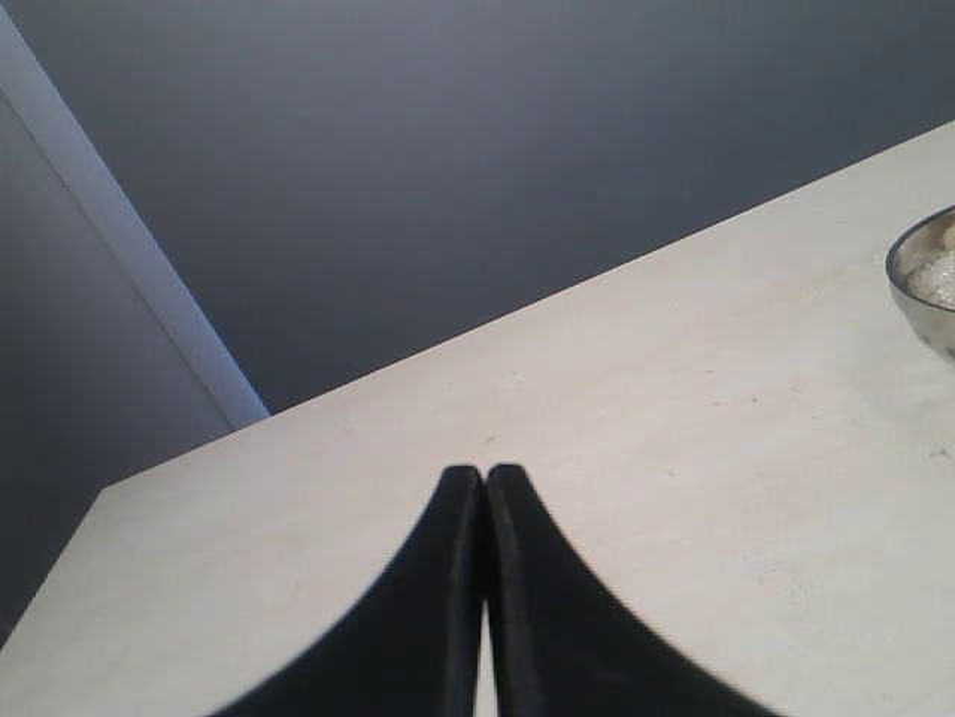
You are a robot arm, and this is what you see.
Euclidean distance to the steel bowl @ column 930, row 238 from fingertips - 41.9 centimeters.
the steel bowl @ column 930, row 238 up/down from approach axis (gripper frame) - Down: 3.3 centimeters.
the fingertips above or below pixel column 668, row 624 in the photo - Above.
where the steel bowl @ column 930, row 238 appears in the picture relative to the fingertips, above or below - Above.
